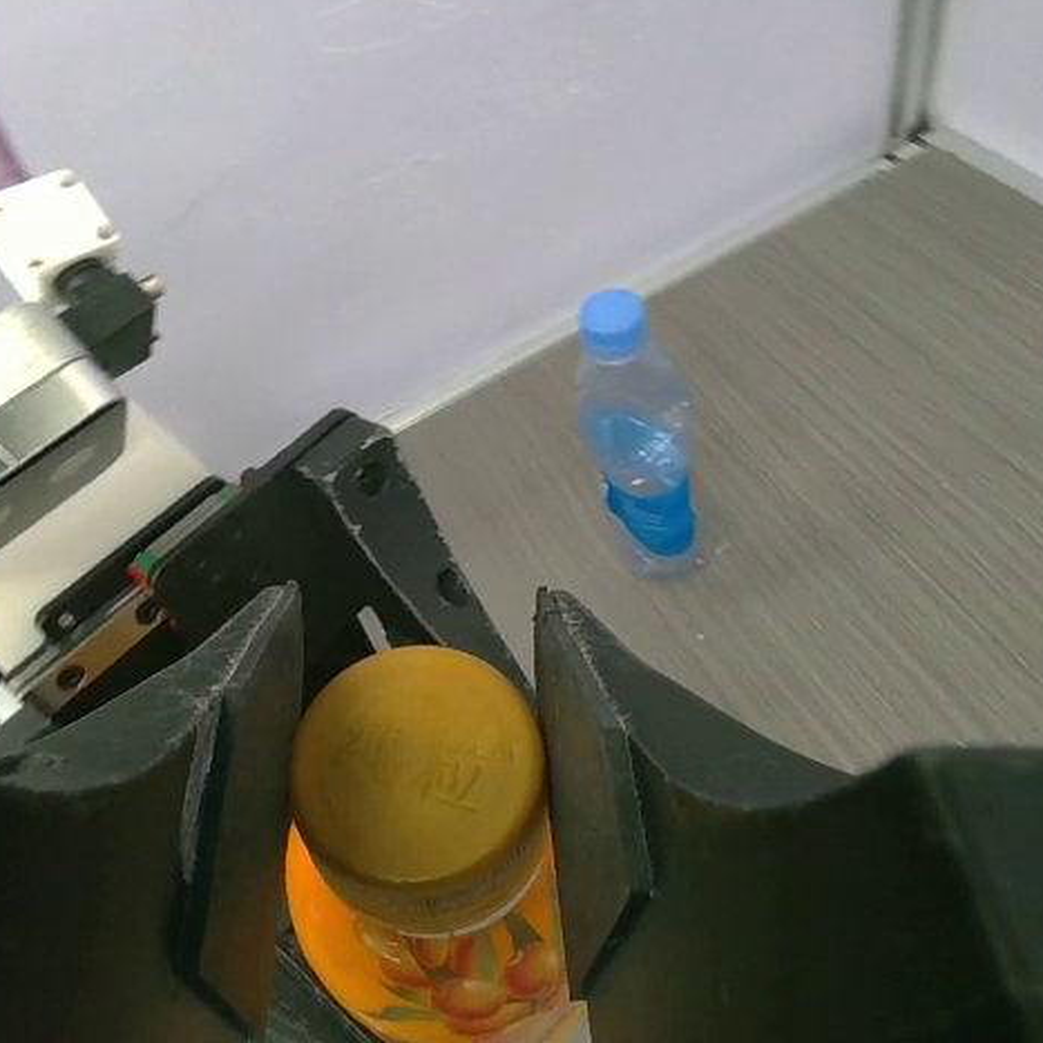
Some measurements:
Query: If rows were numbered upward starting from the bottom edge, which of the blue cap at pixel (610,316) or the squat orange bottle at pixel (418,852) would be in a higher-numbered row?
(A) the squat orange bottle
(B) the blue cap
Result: (B) the blue cap
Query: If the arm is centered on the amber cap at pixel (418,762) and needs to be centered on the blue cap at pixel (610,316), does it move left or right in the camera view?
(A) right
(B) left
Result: (A) right
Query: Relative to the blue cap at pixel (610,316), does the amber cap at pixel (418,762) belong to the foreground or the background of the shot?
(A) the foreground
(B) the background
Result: (A) the foreground
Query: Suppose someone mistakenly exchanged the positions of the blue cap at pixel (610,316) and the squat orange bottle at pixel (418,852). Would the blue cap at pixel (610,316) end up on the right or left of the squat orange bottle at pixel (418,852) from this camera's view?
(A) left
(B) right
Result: (A) left
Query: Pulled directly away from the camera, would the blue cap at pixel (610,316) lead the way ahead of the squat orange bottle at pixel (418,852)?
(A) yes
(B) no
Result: (A) yes
